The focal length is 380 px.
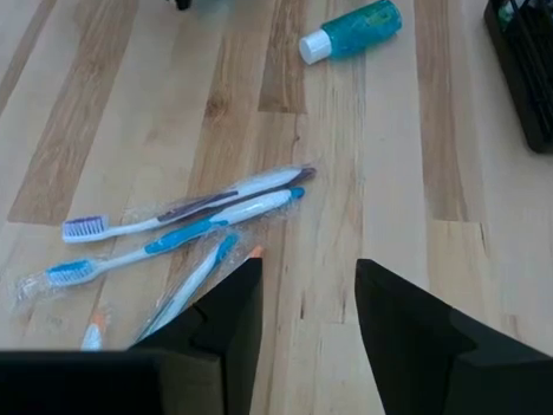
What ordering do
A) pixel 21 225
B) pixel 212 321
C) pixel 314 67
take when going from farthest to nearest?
pixel 314 67 > pixel 21 225 > pixel 212 321

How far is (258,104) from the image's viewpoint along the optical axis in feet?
1.052

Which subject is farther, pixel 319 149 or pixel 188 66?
pixel 188 66

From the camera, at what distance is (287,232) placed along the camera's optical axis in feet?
0.899

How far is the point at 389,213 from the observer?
277 mm

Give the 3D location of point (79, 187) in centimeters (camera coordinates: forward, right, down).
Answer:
(29.5, -15.3, -1.6)

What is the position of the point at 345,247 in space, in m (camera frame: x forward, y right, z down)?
(0.268, 0.048, 0.028)

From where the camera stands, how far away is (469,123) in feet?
1.004

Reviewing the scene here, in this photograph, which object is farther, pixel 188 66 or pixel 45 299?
pixel 188 66

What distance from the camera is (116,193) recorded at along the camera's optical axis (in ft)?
0.955

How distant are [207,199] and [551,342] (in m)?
0.242

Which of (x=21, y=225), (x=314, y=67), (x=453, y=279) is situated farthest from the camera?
(x=314, y=67)

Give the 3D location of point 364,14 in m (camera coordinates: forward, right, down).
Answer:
(0.329, 0.076, -0.166)

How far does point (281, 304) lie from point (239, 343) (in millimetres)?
187

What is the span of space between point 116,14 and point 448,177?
341mm

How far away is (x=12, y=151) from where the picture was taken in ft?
1.017

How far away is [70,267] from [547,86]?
0.370 meters

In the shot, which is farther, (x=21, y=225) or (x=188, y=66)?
(x=188, y=66)

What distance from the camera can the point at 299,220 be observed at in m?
0.277

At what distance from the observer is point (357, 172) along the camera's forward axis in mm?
292

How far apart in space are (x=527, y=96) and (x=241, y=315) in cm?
31.8

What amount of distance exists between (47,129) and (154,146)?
95mm

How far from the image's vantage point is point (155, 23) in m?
0.365
